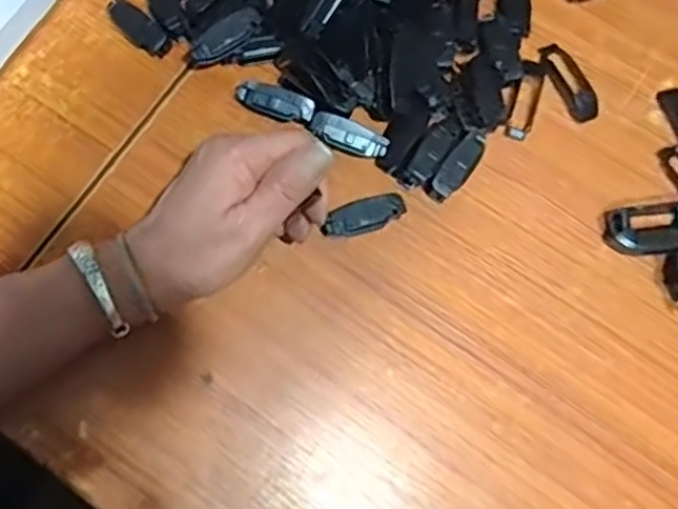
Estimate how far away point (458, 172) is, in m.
0.419
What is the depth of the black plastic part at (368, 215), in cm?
41.6
